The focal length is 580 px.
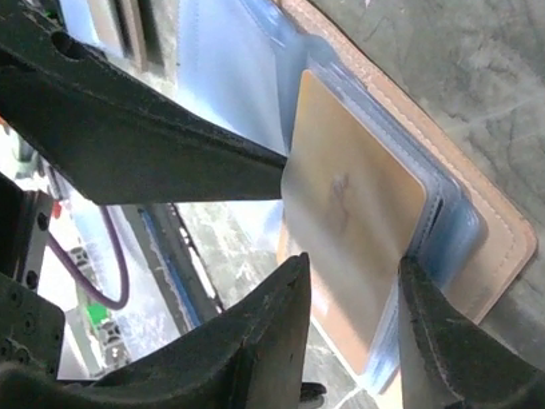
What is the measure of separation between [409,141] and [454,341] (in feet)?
0.206

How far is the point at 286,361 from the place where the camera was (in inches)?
4.27

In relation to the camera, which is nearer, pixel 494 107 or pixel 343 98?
pixel 494 107

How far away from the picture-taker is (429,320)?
0.310 ft

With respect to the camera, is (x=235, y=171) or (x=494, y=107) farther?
(x=235, y=171)

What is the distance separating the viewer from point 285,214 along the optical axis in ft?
0.643

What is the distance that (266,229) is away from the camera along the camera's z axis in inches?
9.56

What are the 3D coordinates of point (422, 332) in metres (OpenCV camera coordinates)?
(0.024, 0.020, 0.090)

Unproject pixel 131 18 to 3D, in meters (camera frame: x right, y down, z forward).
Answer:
(-0.065, -0.089, 0.289)

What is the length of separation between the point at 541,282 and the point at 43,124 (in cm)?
13.5

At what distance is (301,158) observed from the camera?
0.175 m

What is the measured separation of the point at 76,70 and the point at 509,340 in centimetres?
12.9

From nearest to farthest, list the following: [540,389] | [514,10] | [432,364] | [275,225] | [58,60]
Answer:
[540,389] < [432,364] < [514,10] < [58,60] < [275,225]

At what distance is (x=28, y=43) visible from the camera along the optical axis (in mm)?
154

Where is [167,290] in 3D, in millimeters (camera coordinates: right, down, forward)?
(-73, 62, 438)

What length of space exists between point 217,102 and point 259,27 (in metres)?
0.058

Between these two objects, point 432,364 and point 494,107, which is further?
point 494,107

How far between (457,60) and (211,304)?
273mm

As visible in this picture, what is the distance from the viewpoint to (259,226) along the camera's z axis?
255 millimetres

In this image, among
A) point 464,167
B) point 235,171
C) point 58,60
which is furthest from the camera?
point 235,171

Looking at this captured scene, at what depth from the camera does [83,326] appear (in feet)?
3.477

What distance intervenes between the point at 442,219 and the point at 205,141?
7.6 centimetres

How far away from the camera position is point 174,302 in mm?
435
